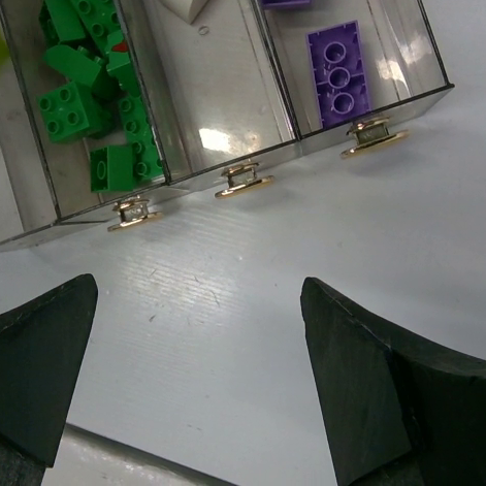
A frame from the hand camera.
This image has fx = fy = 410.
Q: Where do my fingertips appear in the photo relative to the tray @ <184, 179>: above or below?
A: Below.
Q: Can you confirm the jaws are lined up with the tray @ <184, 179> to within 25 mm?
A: no
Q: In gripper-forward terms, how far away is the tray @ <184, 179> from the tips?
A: Roughly 9.5 cm.
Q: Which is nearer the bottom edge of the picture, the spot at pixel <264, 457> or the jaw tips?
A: The spot at pixel <264, 457>.
